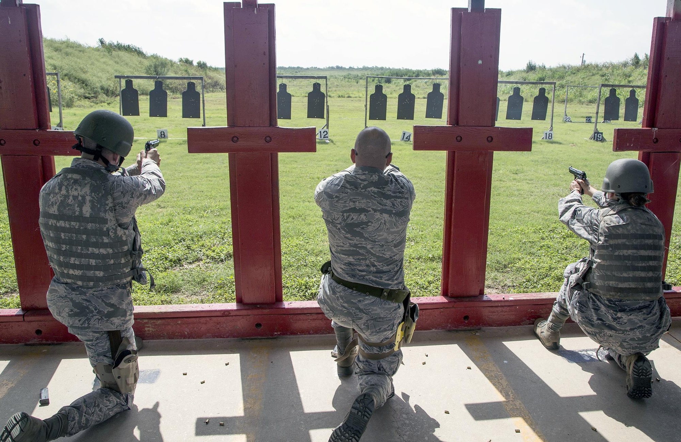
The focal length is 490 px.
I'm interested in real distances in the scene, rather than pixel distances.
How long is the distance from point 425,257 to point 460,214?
2.16m

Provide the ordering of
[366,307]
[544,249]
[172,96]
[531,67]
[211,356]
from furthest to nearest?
[531,67] → [172,96] → [544,249] → [211,356] → [366,307]

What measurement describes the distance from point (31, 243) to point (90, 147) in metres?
1.50

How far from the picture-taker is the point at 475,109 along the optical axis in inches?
153

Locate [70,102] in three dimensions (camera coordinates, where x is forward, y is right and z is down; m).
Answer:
(12.77, -7.09, -3.12)

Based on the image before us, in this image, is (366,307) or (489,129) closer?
(366,307)

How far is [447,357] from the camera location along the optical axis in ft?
12.4

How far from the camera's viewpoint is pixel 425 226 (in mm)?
7527

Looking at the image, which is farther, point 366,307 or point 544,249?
point 544,249

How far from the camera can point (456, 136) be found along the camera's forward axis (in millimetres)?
3846

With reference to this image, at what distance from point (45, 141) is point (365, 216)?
2513mm

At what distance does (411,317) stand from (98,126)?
222 centimetres

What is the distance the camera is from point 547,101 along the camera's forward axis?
22.0 feet

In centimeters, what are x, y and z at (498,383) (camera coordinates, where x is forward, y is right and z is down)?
(344, 112, 115)

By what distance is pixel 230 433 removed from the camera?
2910 mm

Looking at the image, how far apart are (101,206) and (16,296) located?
3064 mm

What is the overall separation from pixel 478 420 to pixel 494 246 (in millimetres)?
3897

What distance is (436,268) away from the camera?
19.2 ft

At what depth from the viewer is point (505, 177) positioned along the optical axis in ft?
36.5

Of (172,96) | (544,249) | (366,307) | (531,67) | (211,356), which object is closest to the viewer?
(366,307)

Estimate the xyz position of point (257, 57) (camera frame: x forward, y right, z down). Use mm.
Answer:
(3619, -618, -1222)

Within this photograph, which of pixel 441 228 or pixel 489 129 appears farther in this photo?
pixel 441 228

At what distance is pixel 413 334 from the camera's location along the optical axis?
4.13 meters
